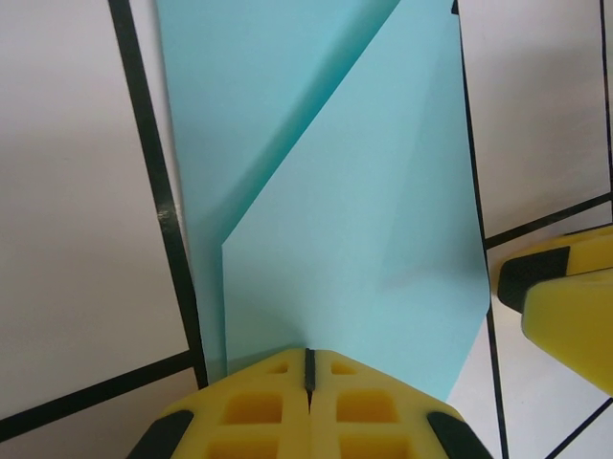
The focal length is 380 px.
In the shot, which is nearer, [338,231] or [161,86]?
[161,86]

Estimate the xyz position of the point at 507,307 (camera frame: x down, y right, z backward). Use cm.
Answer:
(2.8, 7.6, -14.1)

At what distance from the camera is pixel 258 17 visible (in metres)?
0.088

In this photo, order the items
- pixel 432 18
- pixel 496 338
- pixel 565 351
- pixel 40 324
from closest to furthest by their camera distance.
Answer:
pixel 40 324 → pixel 565 351 → pixel 432 18 → pixel 496 338

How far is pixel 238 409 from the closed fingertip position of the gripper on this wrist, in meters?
0.026

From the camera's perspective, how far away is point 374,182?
106 mm

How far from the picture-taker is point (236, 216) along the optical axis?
86 mm

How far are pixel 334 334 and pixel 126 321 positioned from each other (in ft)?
0.168

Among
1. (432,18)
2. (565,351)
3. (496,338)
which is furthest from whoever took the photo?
(496,338)

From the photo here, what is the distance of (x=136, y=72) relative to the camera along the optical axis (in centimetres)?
7.6

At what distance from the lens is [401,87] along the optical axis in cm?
11.0

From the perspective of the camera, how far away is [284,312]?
0.093 meters

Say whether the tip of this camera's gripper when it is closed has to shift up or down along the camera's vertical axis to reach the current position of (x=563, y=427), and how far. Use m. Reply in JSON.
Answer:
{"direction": "down", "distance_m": 0.052}

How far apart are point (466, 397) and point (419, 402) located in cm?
7.9

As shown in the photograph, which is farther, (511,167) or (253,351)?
(511,167)

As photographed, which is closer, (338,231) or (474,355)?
(338,231)

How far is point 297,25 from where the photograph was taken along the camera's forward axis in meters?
0.092

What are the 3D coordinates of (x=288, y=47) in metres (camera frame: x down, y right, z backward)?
(-0.045, -0.004, -0.091)

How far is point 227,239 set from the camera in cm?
8.5

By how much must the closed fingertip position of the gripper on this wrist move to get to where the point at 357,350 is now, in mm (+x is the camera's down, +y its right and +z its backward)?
(-1, 13, -11)

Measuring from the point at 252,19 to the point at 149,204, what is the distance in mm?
49

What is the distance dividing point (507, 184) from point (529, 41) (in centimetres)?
5.5

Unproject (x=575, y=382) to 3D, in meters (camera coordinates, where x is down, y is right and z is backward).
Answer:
(0.068, 0.122, -0.168)

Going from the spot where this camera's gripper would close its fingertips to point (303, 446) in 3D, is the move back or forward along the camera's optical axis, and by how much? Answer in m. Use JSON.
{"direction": "back", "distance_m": 0.038}

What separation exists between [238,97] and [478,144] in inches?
3.38

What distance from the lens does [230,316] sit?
8.6 cm

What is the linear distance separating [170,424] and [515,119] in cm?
14.6
